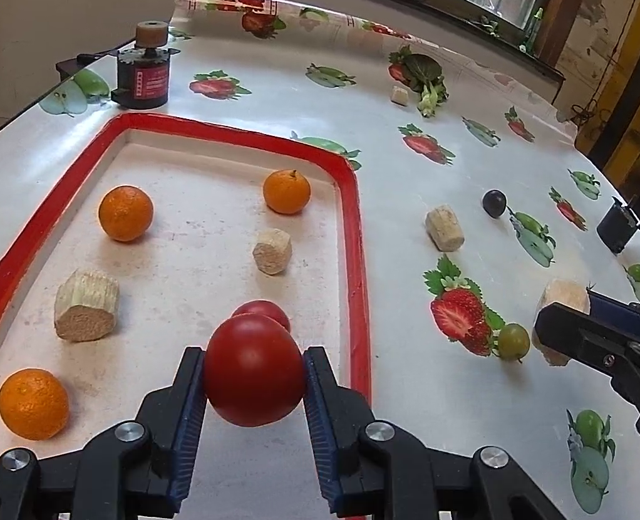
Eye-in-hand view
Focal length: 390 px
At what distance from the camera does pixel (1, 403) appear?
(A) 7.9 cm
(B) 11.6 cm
(B) 11.6 cm
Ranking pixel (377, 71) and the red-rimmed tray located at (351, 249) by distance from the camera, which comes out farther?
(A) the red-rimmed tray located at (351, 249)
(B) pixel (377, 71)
(B) pixel (377, 71)
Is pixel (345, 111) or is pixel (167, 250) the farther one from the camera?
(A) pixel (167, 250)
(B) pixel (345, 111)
(B) pixel (345, 111)
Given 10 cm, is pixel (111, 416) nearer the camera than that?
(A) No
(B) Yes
(A) No
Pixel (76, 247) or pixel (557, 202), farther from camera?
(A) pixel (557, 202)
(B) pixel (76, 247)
(A) pixel (557, 202)
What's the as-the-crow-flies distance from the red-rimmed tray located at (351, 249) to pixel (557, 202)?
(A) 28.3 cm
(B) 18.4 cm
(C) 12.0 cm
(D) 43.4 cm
(D) 43.4 cm
